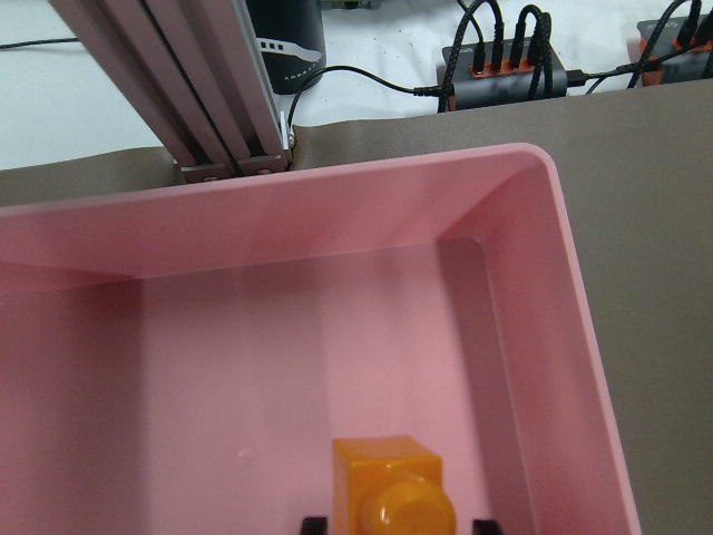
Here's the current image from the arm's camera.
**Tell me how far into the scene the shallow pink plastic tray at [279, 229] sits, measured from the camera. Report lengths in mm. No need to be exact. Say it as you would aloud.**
two hundred sixty-nine millimetres

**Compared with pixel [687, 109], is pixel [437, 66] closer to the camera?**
no

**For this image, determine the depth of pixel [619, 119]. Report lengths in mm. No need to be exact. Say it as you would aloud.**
three hundred thirty-five millimetres

